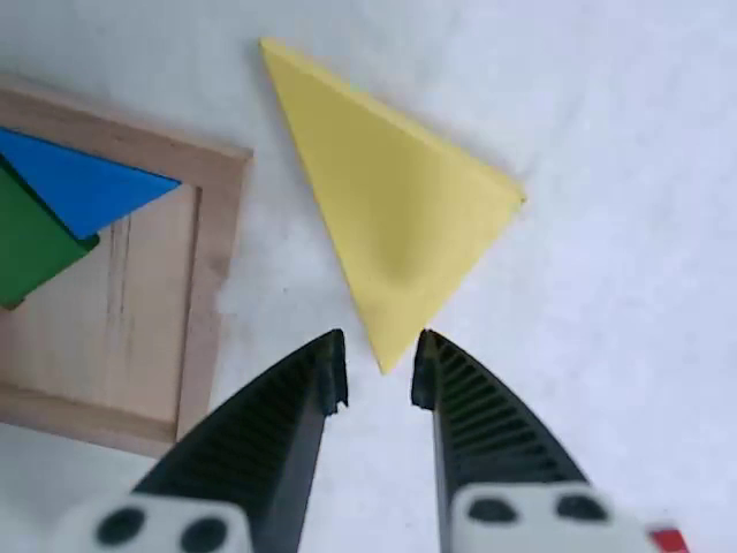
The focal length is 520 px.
How much distance separates the camera from point (379,504)?
Answer: 195 mm.
How much distance separates the camera from the yellow triangle at (397,212)?
Answer: 128 mm.
How much distance separates the camera from the blue triangle at (81,186)?
Answer: 126 mm.
How much distance separates the camera from point (270,345)?
Answer: 158 mm.
How much distance separates the camera from point (627,190)?
Answer: 126 mm.
